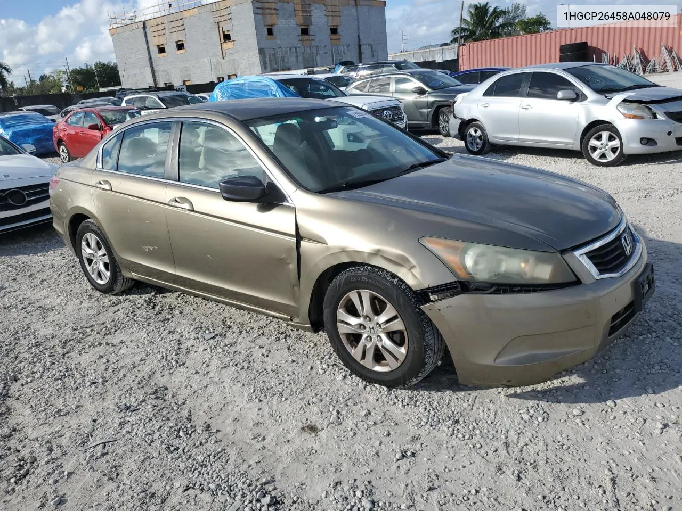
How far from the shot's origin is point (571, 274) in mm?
2824

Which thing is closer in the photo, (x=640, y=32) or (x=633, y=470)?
(x=633, y=470)

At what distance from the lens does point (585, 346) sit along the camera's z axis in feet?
9.37

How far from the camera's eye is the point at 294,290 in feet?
11.6

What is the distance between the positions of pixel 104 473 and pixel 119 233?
2283 millimetres

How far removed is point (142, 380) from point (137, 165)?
179 cm

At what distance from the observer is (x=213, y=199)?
3861 mm

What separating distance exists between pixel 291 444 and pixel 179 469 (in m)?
0.55

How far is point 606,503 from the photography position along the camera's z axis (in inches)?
93.2

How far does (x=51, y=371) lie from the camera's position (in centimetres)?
393

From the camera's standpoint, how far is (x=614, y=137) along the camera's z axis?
27.9ft

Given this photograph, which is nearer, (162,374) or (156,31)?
(162,374)

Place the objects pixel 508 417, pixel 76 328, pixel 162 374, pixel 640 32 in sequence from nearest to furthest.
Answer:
pixel 508 417, pixel 162 374, pixel 76 328, pixel 640 32

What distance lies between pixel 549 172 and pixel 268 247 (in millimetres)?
2060

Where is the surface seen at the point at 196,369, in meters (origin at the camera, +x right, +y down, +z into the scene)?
(-0.95, 0.75, 3.80)

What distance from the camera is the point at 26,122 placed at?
1778 centimetres

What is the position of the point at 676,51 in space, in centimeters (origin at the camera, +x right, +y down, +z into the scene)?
(1884, -1148, 3238)

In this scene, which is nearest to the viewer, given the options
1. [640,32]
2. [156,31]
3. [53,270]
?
[53,270]

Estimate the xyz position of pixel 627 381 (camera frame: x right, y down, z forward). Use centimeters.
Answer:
(158, 69, 317)

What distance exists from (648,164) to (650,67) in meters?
28.7

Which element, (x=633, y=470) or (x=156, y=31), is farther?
(x=156, y=31)

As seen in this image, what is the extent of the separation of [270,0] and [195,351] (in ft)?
154

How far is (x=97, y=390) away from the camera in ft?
11.9
